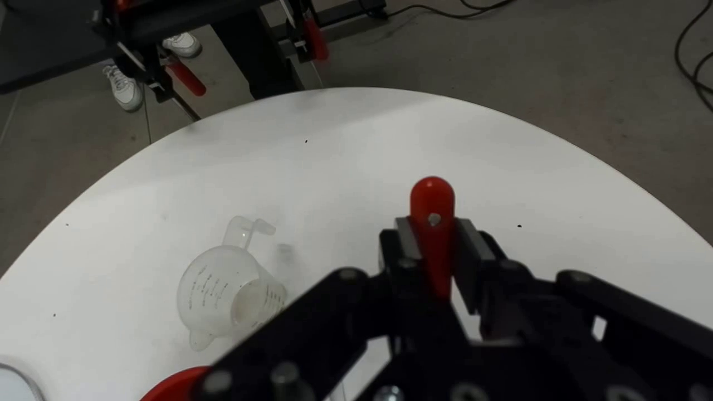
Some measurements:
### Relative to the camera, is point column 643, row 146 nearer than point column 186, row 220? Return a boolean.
False

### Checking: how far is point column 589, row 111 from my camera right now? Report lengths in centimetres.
129.1 cm

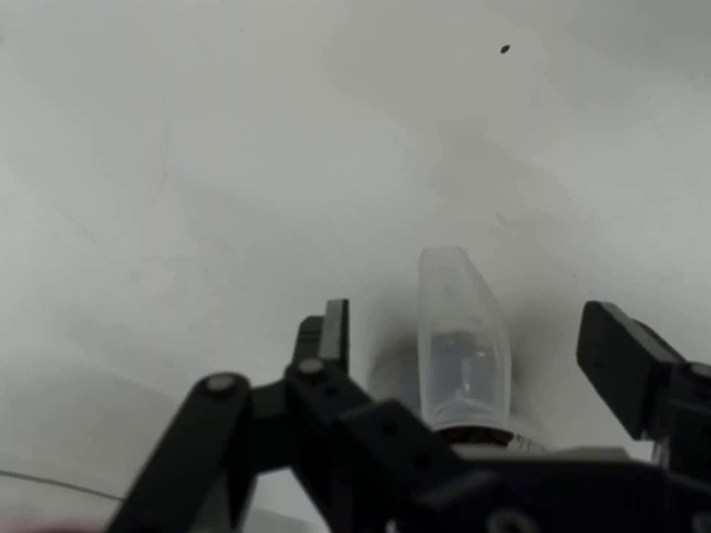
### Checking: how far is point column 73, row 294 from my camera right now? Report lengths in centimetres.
25.4 cm

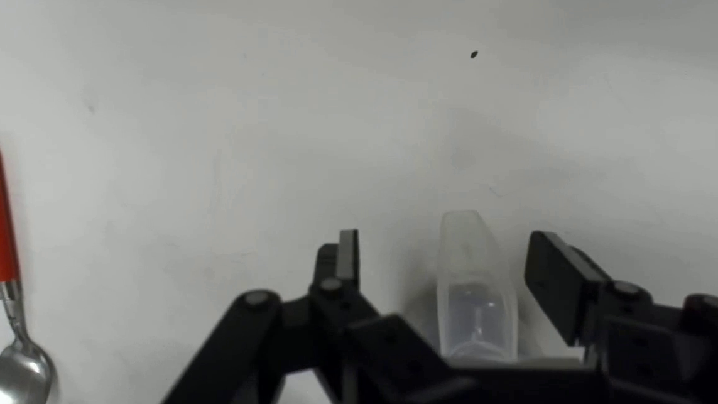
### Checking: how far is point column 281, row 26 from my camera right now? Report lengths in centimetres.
22.6 cm

